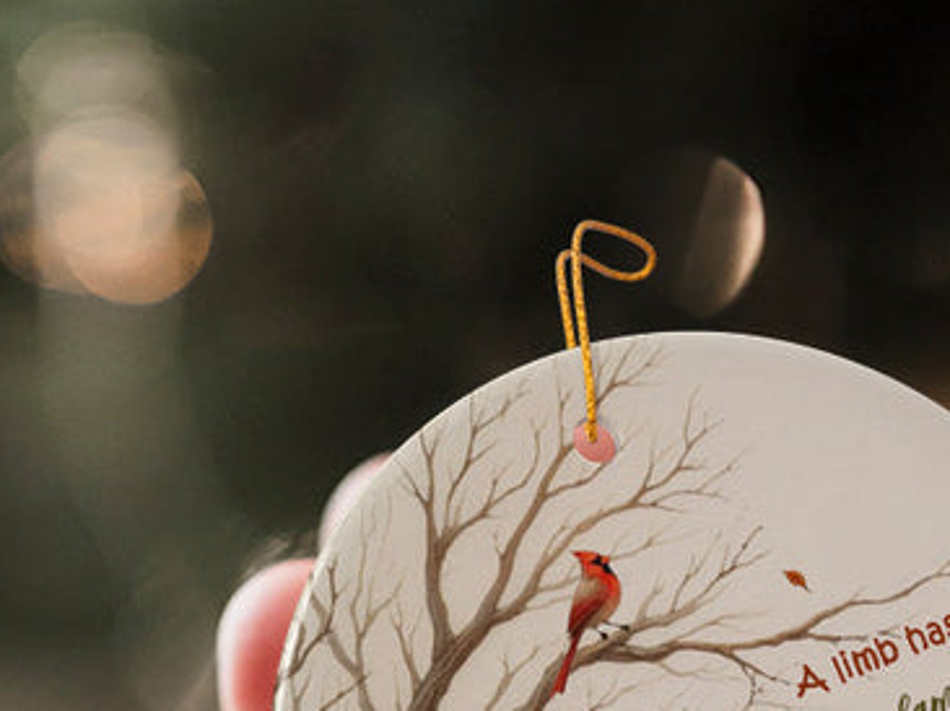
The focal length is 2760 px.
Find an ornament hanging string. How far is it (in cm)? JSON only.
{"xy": [577, 317], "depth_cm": 22.9}
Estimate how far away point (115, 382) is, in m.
0.301
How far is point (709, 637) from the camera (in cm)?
21.2
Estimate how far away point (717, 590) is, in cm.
21.3
